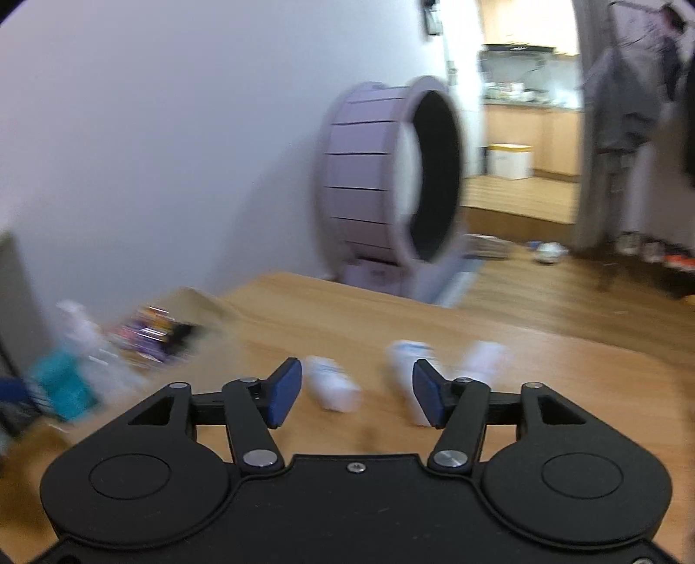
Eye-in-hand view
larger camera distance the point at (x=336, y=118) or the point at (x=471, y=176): the point at (x=471, y=176)
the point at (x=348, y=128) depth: 0.998 m
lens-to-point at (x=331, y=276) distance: 1.448 m
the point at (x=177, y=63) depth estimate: 0.640 m
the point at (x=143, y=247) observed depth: 0.745 m
